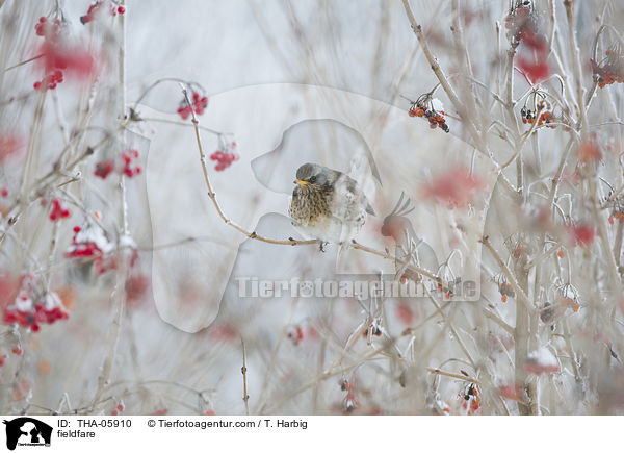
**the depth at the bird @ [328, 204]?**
I'd say 1.049 meters.

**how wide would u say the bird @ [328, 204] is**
Close to 0.115 meters.

